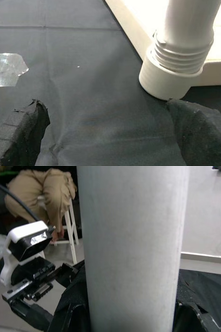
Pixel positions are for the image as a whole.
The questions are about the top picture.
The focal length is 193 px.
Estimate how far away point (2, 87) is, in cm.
17.2
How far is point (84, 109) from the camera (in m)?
0.163
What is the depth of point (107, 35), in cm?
26.1
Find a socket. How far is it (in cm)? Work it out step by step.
Pixel: (175, 69)
Opposite edges: (162, 24), (213, 43)
Size in pixels = sqrt((213 - 162)^2 + (43 - 24)^2) = 54 px
Actual size: about 4.0 cm
Distance = focal length * actual size / size in pixels = 193 * 4.0 / 54 = 14.3 cm
